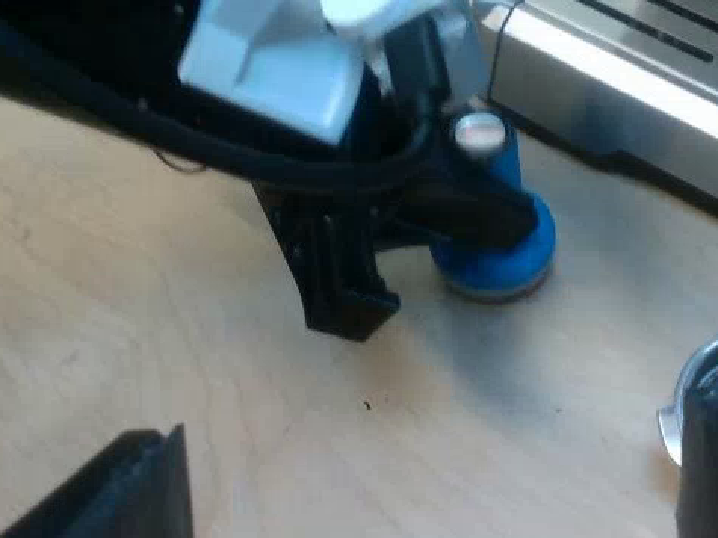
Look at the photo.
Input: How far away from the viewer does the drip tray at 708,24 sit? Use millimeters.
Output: I'd say 360mm.
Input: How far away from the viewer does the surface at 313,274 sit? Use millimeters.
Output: I'd say 268mm.
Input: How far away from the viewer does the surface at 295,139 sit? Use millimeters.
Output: I'd say 272mm.
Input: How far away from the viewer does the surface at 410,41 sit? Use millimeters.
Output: I'd say 248mm.
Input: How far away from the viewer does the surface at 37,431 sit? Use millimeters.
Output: I'd say 374mm.
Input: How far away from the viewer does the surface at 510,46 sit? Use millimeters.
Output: I'd say 378mm.
